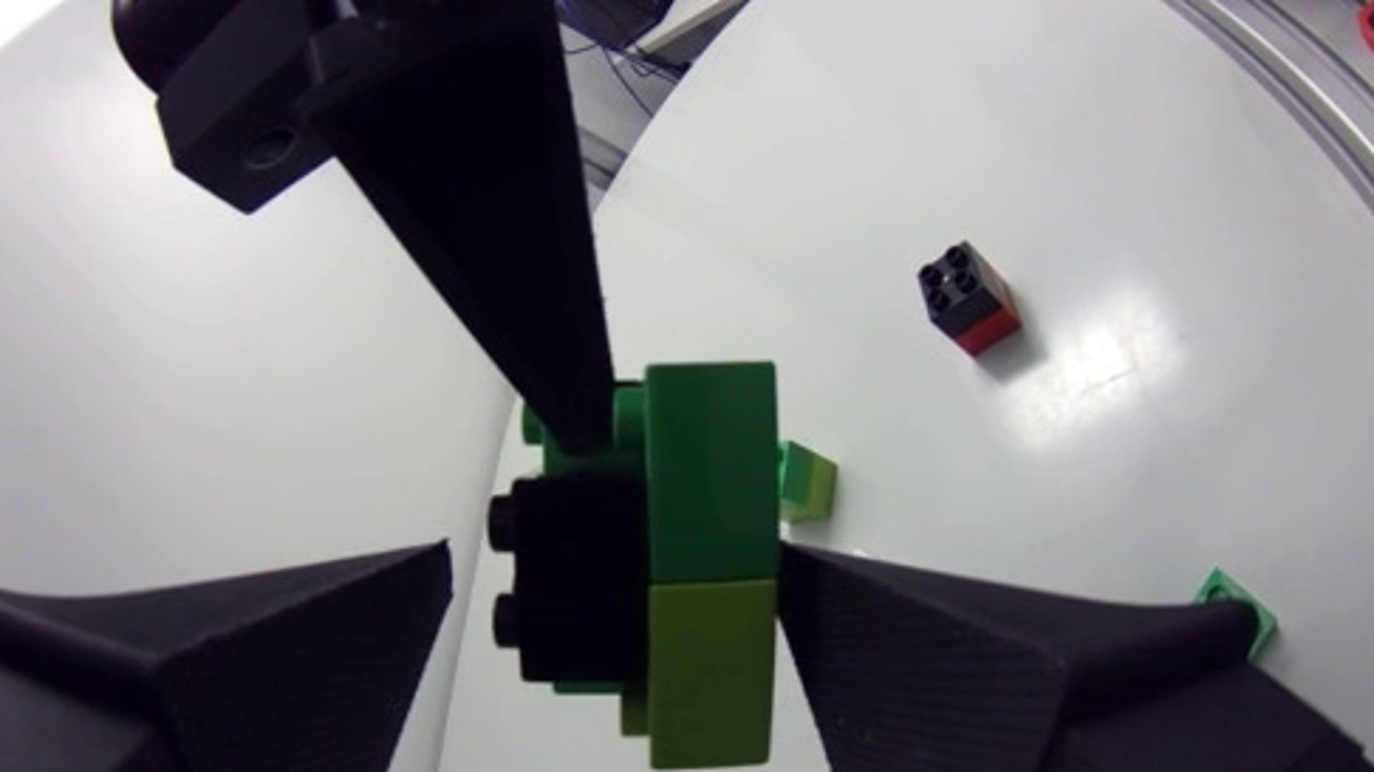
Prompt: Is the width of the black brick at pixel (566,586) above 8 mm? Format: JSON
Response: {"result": true}

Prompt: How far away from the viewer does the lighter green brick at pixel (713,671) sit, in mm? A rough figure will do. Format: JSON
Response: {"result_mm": 87}

